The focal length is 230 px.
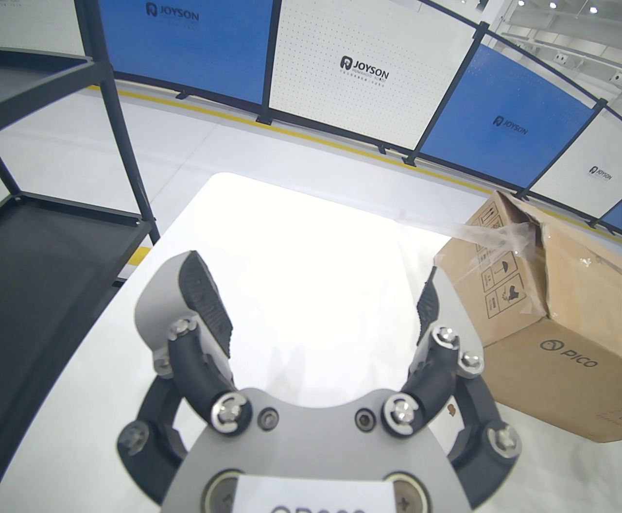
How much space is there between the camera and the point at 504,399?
0.918 feet

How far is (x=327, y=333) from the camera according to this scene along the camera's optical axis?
0.986ft

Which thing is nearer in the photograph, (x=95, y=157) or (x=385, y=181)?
(x=95, y=157)

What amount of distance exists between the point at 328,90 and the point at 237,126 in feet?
2.711

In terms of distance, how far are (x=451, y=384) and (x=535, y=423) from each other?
380mm

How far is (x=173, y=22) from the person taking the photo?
153.0cm

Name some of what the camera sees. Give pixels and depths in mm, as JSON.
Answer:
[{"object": "box", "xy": [530, 310], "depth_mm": 197}]

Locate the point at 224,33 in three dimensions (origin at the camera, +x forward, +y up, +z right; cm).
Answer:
(160.6, 164.7, -68.2)

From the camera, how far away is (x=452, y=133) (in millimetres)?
2141

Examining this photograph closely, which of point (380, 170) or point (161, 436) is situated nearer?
point (161, 436)

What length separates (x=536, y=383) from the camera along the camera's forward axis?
23.9 cm

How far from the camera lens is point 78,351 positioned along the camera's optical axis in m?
0.215

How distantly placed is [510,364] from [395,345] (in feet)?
0.417

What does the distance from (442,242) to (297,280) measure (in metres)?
0.348

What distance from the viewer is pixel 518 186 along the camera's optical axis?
2.497 meters

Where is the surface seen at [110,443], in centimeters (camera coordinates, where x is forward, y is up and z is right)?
(17.9, -15.8, -17.5)

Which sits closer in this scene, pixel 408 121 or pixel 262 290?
pixel 262 290

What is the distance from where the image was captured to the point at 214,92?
191.4 cm
